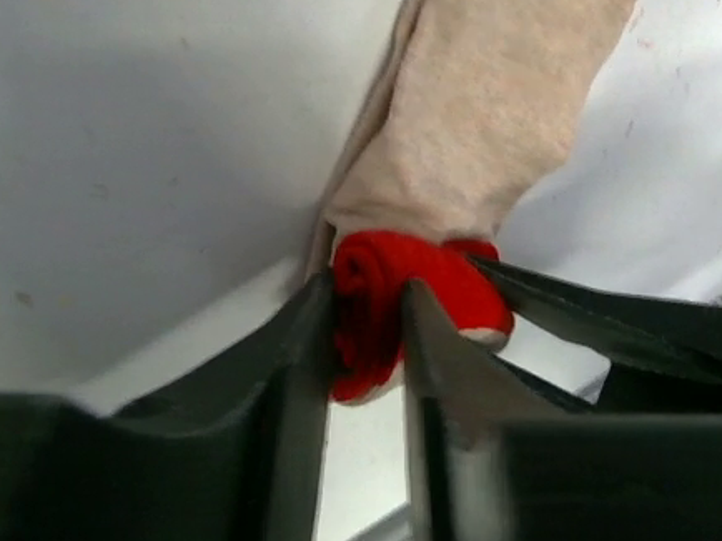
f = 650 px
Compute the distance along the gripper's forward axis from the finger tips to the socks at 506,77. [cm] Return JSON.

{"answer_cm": 5.8}

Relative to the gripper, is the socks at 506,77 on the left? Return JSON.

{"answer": false}

